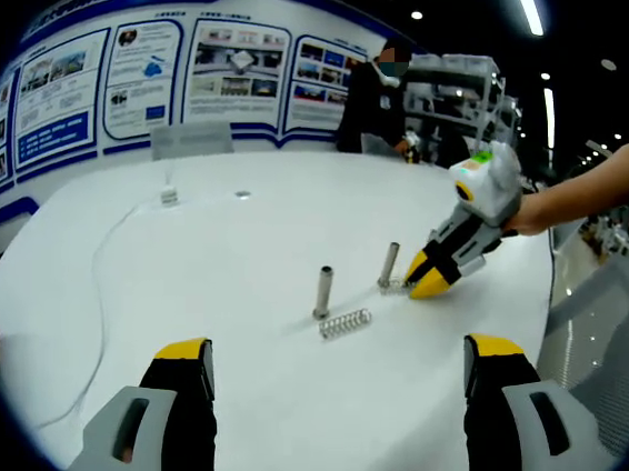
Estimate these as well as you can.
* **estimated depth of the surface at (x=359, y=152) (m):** 1.484
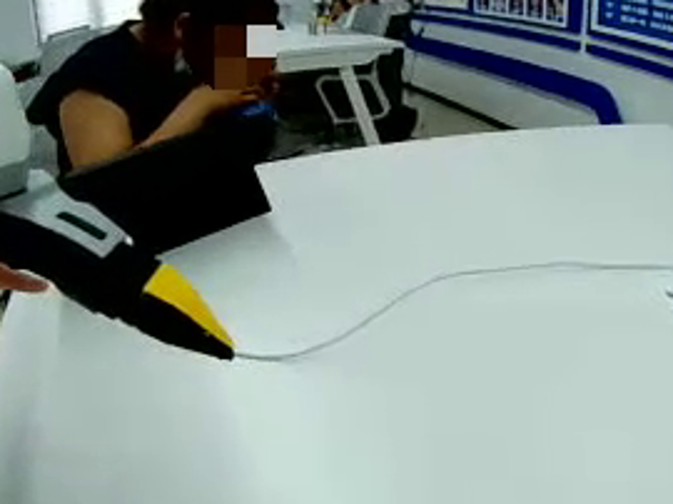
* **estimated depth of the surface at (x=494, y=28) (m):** 3.221
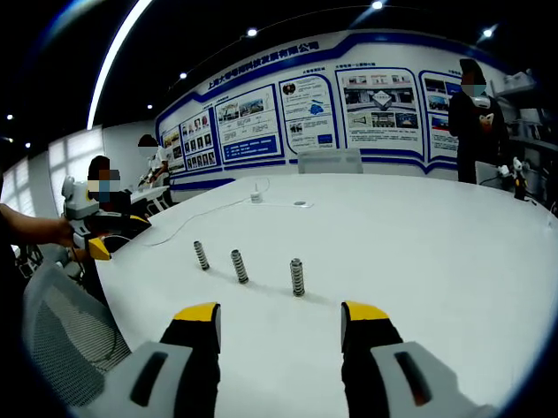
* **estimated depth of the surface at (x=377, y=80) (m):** 1.515
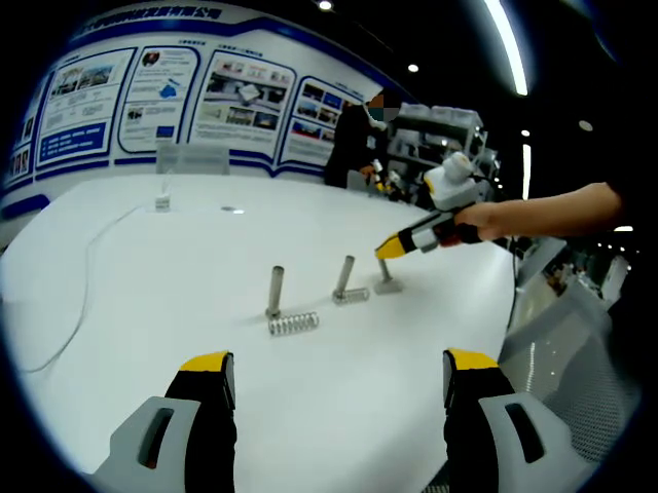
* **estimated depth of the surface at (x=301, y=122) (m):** 2.100
